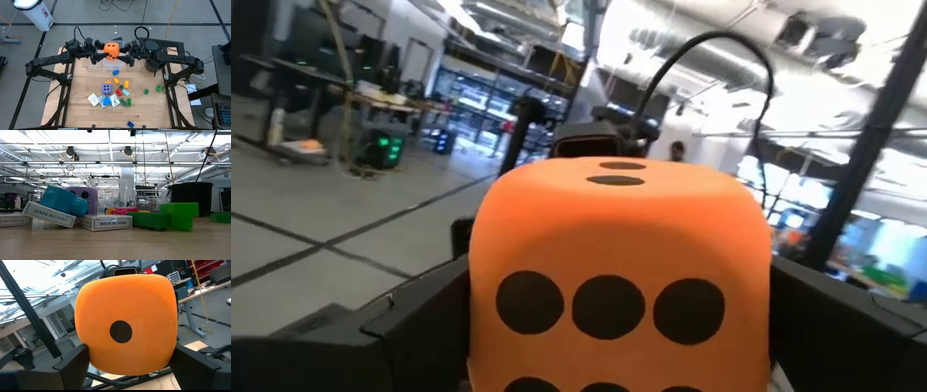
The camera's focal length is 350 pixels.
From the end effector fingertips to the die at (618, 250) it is 3.4 cm.
